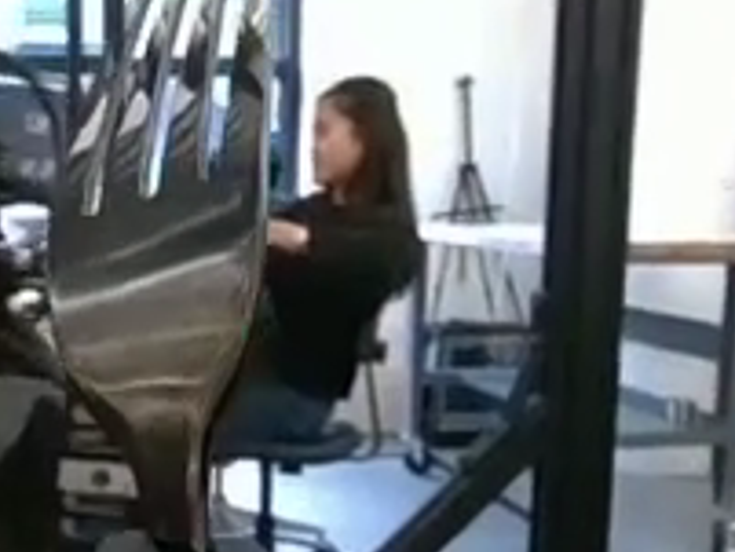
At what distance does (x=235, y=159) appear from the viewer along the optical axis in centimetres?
11.1

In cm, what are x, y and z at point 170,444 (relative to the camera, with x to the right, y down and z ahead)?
(-1.8, 1.5, 10.6)

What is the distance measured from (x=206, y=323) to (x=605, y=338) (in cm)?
61.6

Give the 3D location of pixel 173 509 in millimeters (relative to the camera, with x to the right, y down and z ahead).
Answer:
(-17, 21, 105)

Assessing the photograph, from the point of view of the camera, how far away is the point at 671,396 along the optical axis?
4.326 meters

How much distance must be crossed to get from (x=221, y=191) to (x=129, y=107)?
0.013m

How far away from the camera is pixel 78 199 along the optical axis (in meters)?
0.114

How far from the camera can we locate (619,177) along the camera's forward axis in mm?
702

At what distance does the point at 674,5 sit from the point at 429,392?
63.62 inches

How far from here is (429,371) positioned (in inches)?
172.77

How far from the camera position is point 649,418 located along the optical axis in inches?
165.64

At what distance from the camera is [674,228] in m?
4.523

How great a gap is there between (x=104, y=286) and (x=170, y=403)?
0.045 ft

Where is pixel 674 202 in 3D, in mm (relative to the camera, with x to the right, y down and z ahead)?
(1044, -245, 4630)

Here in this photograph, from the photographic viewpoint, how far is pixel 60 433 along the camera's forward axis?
342 millimetres

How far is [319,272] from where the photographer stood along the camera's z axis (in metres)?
2.453
